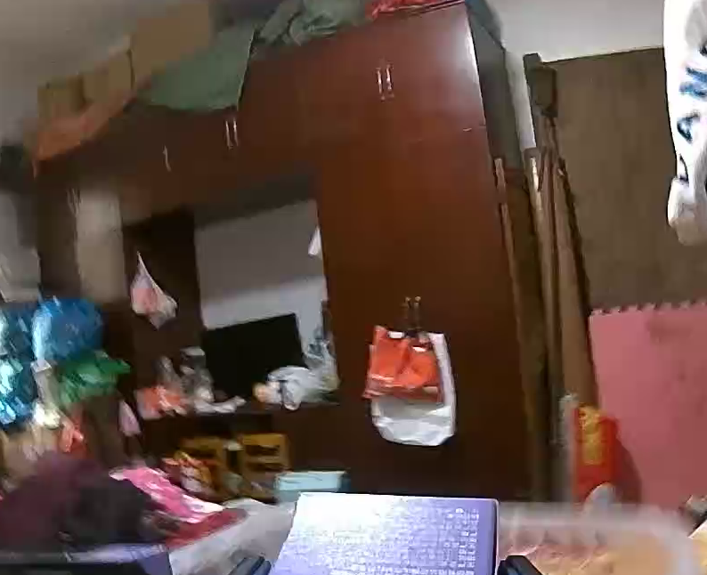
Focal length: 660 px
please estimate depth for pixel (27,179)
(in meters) 3.79
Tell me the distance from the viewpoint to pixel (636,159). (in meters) 2.71
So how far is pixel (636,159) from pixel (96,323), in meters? 2.74
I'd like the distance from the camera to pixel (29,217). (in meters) 3.83
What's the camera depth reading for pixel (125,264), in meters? 3.36
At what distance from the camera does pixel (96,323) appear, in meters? 3.30
